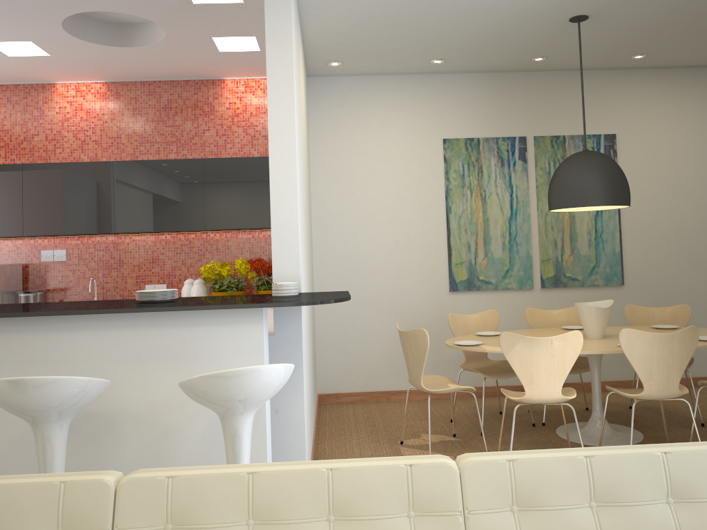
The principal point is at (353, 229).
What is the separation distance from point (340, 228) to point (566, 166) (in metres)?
2.24

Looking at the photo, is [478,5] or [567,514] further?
[478,5]

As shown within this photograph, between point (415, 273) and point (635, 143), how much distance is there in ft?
8.41

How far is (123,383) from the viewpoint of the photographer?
2.77 m

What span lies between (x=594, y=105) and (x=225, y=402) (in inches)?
202

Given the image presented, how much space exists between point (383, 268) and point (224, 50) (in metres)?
2.47

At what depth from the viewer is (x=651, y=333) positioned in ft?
12.3

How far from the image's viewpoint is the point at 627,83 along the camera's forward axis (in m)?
6.13

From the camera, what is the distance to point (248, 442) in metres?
2.41

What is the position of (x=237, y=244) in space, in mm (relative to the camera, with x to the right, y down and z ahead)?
(-1125, 152, 5912)

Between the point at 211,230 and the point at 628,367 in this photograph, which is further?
the point at 628,367

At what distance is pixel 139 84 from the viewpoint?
19.5 feet

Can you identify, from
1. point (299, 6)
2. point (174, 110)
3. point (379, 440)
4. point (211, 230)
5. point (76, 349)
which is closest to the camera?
point (76, 349)

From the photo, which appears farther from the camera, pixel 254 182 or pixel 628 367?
pixel 628 367

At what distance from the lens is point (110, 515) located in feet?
4.46

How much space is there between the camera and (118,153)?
5907mm

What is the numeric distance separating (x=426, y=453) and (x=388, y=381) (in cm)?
159

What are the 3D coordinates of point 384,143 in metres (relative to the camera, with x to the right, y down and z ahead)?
(0.30, -0.84, 6.01)

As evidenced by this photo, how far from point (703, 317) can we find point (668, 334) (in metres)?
2.76

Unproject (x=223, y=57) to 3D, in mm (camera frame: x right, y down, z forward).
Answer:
(-1147, -1510, 5387)

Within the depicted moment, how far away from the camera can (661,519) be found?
54.6 inches

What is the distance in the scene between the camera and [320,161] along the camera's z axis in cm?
598

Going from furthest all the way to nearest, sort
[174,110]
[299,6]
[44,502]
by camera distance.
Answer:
[174,110] > [299,6] > [44,502]
